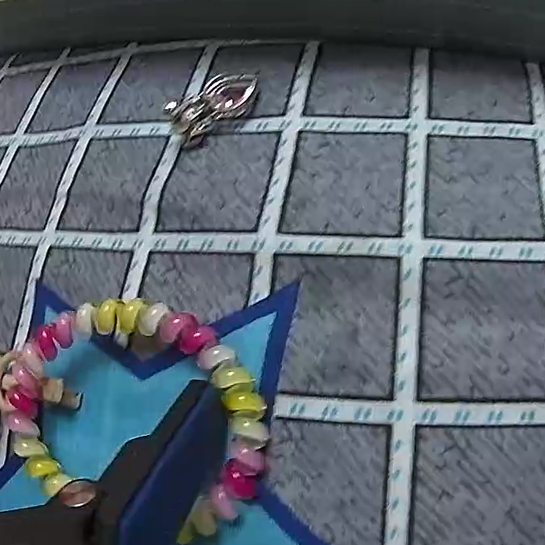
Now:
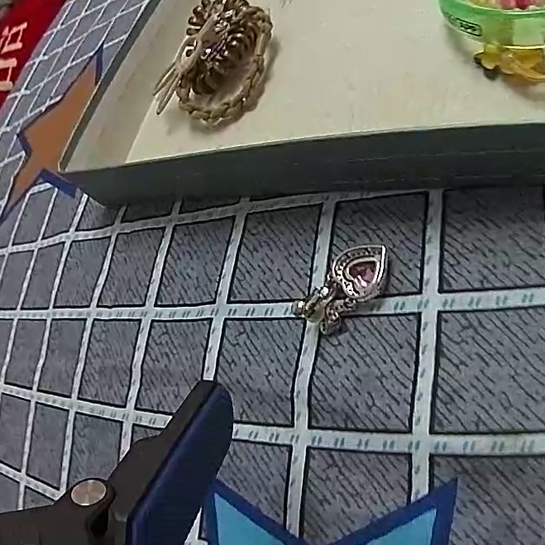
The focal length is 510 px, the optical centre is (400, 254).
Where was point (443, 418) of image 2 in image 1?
[292, 220]
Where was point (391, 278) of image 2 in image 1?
[258, 103]
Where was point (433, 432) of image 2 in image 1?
[280, 231]
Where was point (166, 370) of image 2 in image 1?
[22, 189]
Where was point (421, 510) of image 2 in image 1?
[258, 314]
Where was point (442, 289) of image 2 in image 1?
[305, 113]
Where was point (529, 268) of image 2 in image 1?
[391, 103]
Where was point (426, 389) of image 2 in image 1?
[278, 194]
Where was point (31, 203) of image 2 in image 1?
out of view
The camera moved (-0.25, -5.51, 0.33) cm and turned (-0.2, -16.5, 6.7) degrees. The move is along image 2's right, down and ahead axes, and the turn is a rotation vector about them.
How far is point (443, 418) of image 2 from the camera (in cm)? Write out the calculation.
In image 1: (292, 220)
Lens distortion: too large to triangulate
Depth by eye ≈ 13.8 cm
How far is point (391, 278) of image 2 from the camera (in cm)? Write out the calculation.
In image 1: (258, 103)
Lens distortion: too large to triangulate
Depth by eye ≈ 16.4 cm
